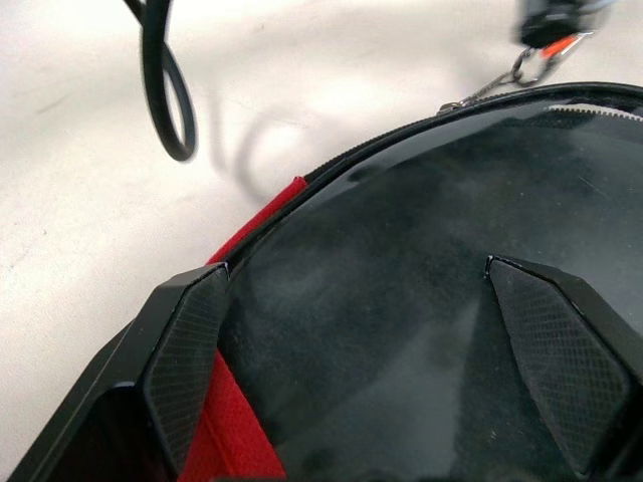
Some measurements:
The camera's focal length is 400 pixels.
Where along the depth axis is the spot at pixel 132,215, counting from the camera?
about 14.6 centimeters

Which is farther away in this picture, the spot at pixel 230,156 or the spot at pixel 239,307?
the spot at pixel 230,156

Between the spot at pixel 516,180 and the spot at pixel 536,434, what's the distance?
about 7.1 centimeters

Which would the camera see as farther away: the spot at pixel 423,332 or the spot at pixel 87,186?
the spot at pixel 87,186

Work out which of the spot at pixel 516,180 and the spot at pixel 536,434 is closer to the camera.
the spot at pixel 536,434

